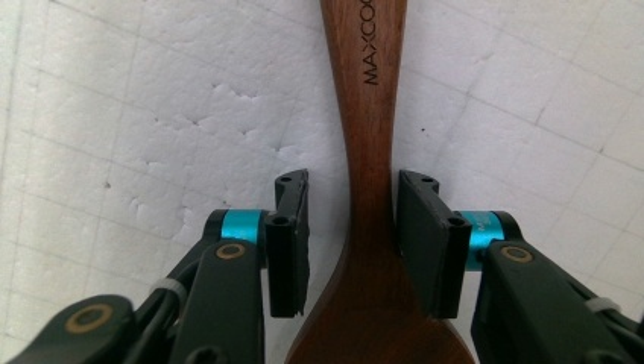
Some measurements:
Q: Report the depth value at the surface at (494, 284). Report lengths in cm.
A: 6.1 centimetres
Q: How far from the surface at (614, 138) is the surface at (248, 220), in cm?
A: 11.5 centimetres
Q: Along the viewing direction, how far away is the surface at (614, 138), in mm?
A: 103 millimetres
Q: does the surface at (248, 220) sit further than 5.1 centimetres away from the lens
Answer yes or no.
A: yes
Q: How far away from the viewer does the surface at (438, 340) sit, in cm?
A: 9.7 centimetres
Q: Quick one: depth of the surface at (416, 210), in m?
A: 0.079 metres
